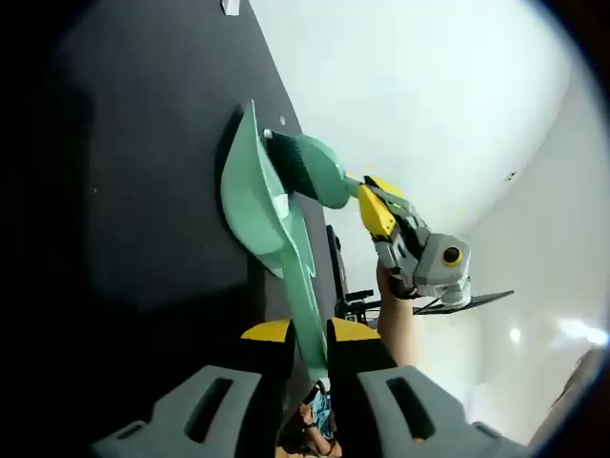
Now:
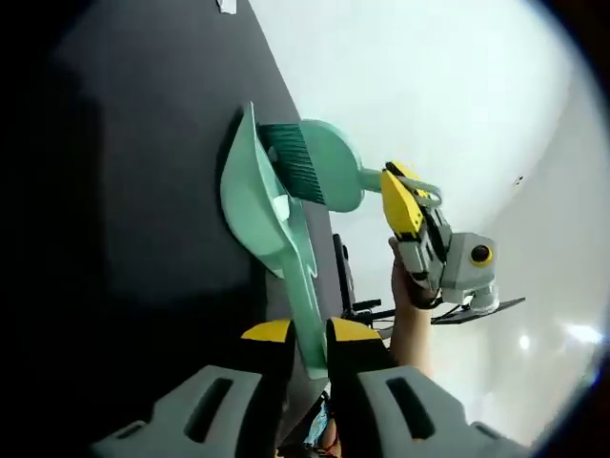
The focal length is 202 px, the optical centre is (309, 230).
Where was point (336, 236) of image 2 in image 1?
[329, 227]
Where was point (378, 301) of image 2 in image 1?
[371, 292]
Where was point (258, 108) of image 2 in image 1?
[258, 107]
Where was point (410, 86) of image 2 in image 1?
[402, 83]
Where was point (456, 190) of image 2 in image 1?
[446, 183]
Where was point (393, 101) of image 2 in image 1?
[385, 97]
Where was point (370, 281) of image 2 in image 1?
[362, 271]
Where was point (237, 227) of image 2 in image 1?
moved
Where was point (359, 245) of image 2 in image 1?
[351, 236]
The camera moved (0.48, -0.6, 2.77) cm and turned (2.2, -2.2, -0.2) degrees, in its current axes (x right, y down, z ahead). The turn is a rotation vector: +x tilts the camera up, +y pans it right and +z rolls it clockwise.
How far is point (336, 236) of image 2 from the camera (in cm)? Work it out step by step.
Match in image 1: (329, 227)
Lens distortion: small
Corrected for the turn = (329, 227) rotated by (-2.2, 2.2, 0.2) degrees = (337, 235)
Shift in x = 337 - 336 = 1 px, too small to triangulate
Estimated depth ≈ 129.9 cm
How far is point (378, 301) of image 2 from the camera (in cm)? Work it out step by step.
Match in image 1: (371, 292)
Lens distortion: too large to triangulate
Estimated depth ≈ 135.4 cm
